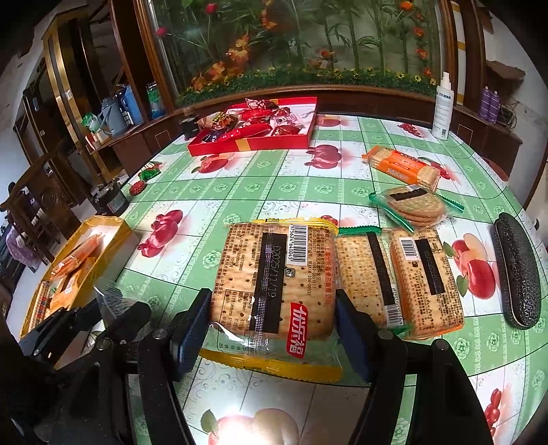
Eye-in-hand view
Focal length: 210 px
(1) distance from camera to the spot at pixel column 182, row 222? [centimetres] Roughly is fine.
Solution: Roughly 27 centimetres
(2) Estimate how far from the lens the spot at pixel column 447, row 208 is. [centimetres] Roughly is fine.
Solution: Roughly 17 centimetres
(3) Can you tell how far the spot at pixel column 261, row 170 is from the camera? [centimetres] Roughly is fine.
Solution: Roughly 33 centimetres
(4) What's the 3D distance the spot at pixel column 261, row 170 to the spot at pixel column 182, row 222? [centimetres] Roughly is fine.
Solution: Roughly 15 centimetres
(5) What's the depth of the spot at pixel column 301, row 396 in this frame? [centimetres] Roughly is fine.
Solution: Roughly 12 centimetres
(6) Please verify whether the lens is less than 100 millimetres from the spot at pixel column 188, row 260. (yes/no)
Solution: No
